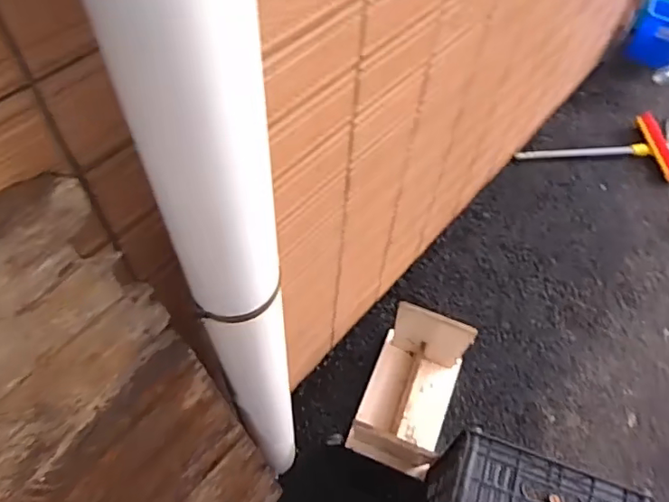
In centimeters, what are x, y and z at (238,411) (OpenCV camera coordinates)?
(-16.0, 26.7, 89.8)

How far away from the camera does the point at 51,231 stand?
432mm

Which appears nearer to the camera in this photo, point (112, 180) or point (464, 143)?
point (112, 180)

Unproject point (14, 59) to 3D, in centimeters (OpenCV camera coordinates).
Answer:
(-22.1, -13.3, 37.2)

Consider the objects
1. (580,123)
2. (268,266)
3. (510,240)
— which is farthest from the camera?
(580,123)

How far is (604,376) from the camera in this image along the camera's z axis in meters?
1.497

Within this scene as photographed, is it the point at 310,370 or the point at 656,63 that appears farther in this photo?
the point at 656,63

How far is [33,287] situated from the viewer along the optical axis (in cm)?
44.5

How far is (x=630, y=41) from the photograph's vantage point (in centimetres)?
206.2

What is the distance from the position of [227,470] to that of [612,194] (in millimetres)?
1555

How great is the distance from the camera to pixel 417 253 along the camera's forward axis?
5.304 feet

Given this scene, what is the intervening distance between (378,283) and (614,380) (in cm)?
70.6

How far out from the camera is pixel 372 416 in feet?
4.519

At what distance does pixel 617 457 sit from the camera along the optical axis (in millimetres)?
1406

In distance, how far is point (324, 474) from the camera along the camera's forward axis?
4.406 feet

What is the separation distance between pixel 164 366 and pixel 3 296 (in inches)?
10.50

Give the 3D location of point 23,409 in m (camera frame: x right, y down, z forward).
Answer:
(-0.288, 0.147, 0.500)

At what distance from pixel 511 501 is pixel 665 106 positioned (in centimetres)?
173.7

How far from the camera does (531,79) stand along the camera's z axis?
1468 mm

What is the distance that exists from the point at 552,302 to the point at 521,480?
2.632 ft

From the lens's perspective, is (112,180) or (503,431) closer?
(112,180)

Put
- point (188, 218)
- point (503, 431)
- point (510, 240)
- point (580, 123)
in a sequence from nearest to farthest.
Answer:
1. point (188, 218)
2. point (503, 431)
3. point (510, 240)
4. point (580, 123)

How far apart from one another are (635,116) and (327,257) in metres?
1.501
